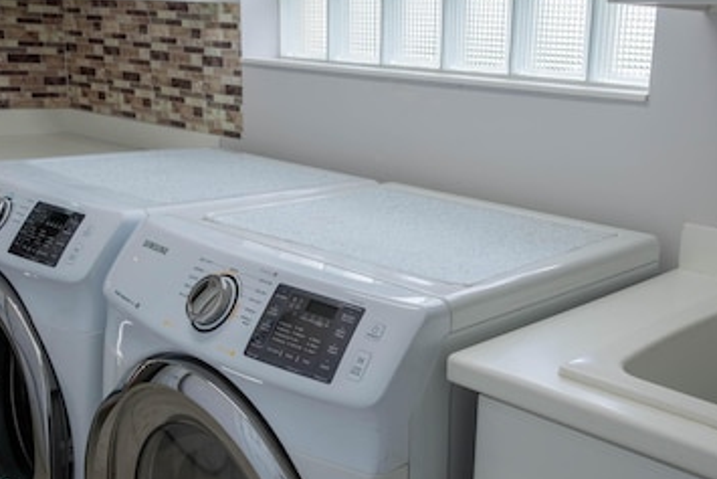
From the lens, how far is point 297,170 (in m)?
2.11

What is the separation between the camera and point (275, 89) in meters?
2.36

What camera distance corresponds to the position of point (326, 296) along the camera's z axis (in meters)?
1.17

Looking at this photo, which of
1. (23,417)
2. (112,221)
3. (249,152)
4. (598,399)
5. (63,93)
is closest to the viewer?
(598,399)

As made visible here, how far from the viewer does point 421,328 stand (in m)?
1.08

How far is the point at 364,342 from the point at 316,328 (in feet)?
0.29

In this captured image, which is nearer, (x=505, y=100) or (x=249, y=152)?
(x=505, y=100)

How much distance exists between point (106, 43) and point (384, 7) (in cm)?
121

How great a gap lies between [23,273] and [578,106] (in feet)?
3.59

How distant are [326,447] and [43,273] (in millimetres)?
720

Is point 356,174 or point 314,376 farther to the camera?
point 356,174

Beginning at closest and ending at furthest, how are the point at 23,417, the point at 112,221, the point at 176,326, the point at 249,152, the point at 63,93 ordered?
the point at 176,326 → the point at 112,221 → the point at 23,417 → the point at 249,152 → the point at 63,93

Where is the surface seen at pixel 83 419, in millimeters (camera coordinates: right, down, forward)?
(-487, 324, 1603)

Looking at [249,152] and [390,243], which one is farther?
[249,152]

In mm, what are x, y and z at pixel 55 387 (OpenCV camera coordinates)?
(-541, 268, 1625)

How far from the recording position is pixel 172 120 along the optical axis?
8.96ft

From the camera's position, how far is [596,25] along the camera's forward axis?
1.73 m

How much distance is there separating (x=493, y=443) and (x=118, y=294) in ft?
2.22

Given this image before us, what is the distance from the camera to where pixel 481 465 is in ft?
3.72

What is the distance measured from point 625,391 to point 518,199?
0.87 m

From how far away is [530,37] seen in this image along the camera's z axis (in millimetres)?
1858

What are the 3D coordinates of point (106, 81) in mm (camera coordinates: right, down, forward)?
(-829, -521, 3014)

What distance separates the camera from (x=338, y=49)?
2.32 meters
